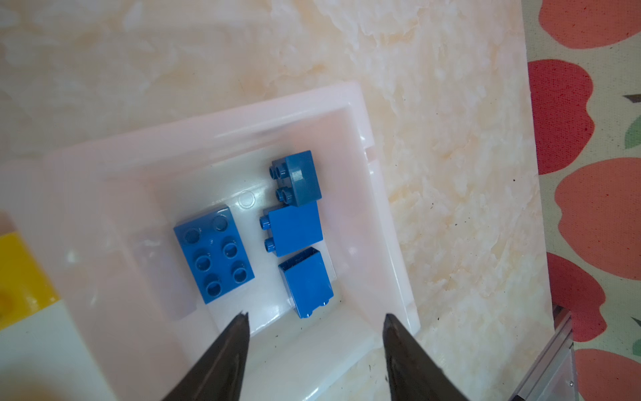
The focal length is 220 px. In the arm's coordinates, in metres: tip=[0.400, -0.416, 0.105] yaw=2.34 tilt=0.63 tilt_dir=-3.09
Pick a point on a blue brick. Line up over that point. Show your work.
Blue brick: at (208, 237)
Where the gripper would land: (265, 266)
Offset right in the image: about -0.039 m
Offset up in the image: about 0.028 m
Image right, in the arm's axes = (cos(yaw), sin(yaw)) = (cos(2.34), sin(2.34)) = (-0.696, 0.718)
Image up, in the arm's axes = (-sin(yaw), cos(yaw)) = (-0.718, -0.696)
Move = offset right * image right + offset up * image up = -0.039 * (-0.696, 0.718) + 0.028 * (-0.718, -0.696) = (0.007, -0.047) m
New position = tip + move = (0.400, -0.416) + (0.007, -0.047) = (0.407, -0.463) m
Length of the move = sqrt(0.007^2 + (-0.047)^2) = 0.048 m
Already lined up (within 0.02 m)? 0.048 >= 0.02, so no
